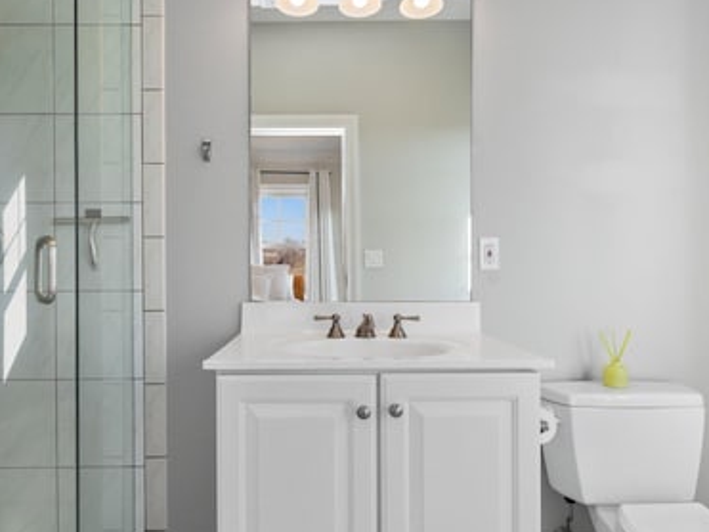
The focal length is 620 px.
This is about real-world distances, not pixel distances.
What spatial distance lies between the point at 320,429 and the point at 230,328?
70 centimetres

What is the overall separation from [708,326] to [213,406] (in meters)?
1.58

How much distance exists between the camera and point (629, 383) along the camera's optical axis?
1.93m

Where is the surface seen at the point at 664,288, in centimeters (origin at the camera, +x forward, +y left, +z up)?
(203, -97, -7)

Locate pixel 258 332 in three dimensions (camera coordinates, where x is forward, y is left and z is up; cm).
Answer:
(190, 30, -20)

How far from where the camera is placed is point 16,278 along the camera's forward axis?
1498 mm

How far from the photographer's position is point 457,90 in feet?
6.47

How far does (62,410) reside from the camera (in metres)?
1.57

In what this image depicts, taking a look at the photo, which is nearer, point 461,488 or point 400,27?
point 461,488

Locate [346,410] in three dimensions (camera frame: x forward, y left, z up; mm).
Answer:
(1346, 19, -312)

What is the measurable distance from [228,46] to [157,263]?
71cm

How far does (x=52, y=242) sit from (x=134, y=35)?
74 centimetres

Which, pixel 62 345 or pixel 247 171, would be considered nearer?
pixel 62 345

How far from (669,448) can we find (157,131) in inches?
67.8

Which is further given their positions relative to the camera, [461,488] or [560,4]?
[560,4]

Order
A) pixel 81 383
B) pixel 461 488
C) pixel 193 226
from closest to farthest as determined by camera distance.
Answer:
pixel 461 488 → pixel 81 383 → pixel 193 226

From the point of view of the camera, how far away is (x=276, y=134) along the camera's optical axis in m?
1.94

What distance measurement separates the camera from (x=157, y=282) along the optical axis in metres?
1.90

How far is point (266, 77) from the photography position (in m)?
1.94

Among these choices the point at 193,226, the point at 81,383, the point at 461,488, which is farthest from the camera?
the point at 193,226

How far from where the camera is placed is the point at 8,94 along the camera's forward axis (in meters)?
1.51

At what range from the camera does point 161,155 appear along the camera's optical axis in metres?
1.90

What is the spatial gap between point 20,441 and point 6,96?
87 cm
